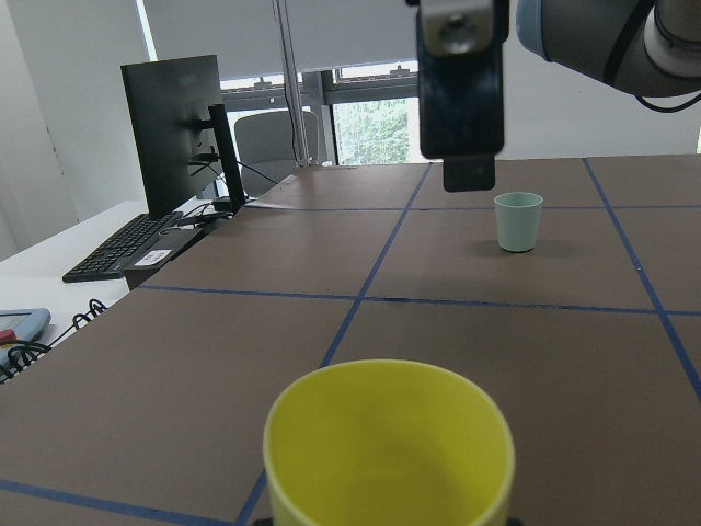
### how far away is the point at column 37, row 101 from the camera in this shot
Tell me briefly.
Maybe 206.9 cm.

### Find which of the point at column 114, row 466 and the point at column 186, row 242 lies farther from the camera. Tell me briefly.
The point at column 186, row 242 lies farther out.

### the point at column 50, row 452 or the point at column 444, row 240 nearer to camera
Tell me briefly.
It looks like the point at column 50, row 452 is nearer.

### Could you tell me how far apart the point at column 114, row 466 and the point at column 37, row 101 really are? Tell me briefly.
Looks like 207.7 cm.

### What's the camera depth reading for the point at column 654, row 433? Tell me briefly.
It's 47.0 cm away.

